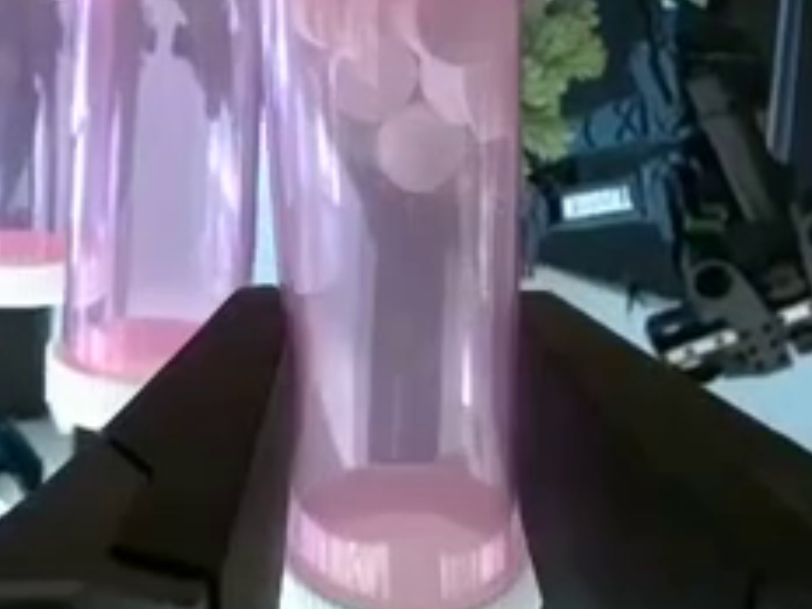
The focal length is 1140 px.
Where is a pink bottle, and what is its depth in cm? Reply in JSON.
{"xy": [393, 250], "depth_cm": 9.3}
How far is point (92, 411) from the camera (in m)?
0.129
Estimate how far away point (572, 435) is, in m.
0.089
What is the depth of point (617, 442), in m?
0.079
